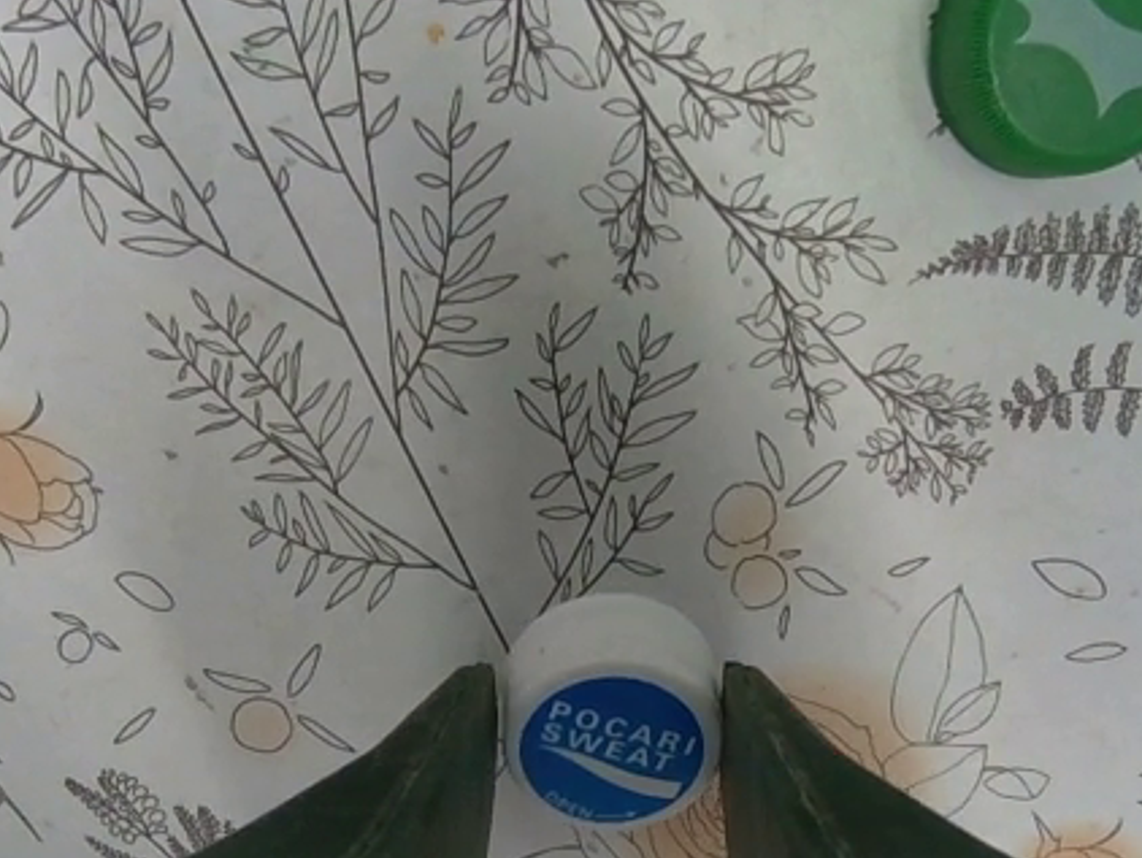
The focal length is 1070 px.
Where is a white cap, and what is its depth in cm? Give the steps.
Position in the image: (612, 675)
Endpoints: (612, 596), (612, 826)
Apparent size = 826 − 596 = 230 px
Physical size ≈ 3.0 cm
Distance from the camera = focal length × physical size / apparent size = 1070 × 3.0 / 230 = 14.0 cm
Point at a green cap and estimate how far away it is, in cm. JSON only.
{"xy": [1070, 31], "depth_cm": 11.8}
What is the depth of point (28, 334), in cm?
13.6
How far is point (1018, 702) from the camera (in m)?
0.162
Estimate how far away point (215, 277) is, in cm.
13.5
